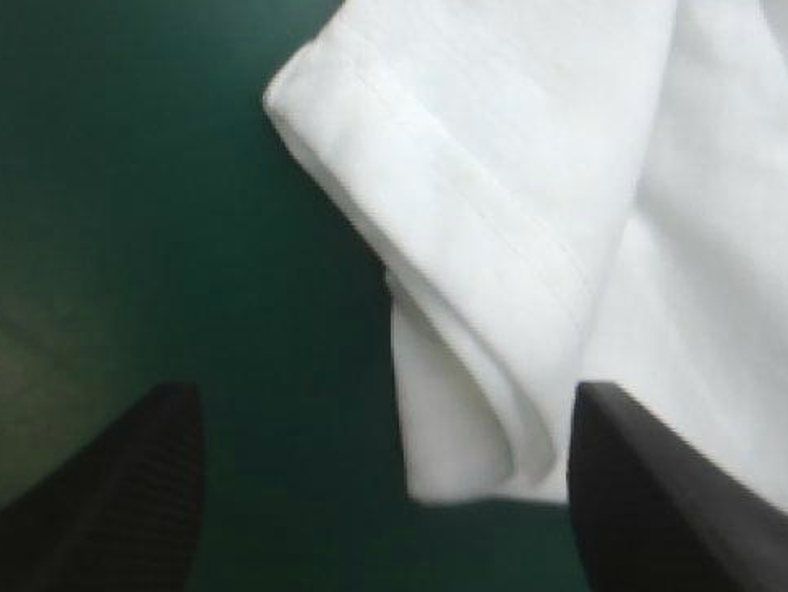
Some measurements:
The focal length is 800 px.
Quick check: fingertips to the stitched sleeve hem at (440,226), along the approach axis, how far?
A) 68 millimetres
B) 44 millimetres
B)
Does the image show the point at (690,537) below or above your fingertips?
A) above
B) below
B)
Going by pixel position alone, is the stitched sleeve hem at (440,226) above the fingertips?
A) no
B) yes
B)
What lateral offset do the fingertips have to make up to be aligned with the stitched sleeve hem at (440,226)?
10 millimetres right
